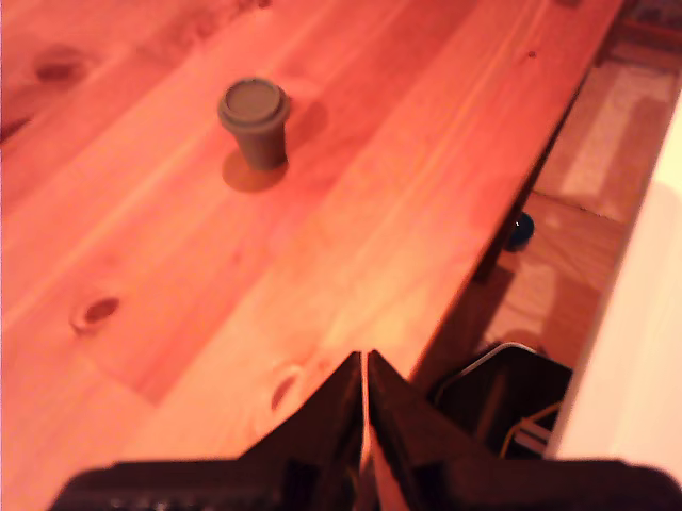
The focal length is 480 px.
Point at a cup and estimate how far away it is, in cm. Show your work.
Position in the image: (254, 109)
Edge pixels: (251, 167), (256, 77)
Size in pixels = sqrt((256 - 251)^2 + (167 - 77)^2) = 90 px
Actual size: about 4.6 cm
Distance from the camera = focal length * actual size / size in pixels = 480 * 4.6 / 90 = 24.5 cm
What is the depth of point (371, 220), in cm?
25.4
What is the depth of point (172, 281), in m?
0.238
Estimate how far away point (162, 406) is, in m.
0.208
